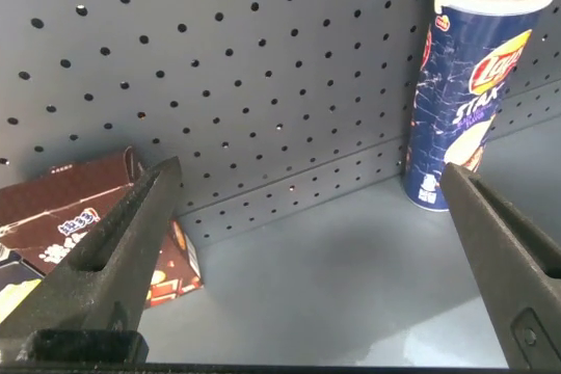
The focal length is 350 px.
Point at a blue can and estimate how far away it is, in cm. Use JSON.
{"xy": [481, 29], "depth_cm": 22.3}
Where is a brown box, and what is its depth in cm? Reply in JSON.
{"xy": [51, 207], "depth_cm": 19.7}
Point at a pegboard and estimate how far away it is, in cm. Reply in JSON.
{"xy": [257, 87], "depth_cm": 24.7}
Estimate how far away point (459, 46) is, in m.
0.238
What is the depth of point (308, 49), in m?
0.241
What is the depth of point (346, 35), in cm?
24.5
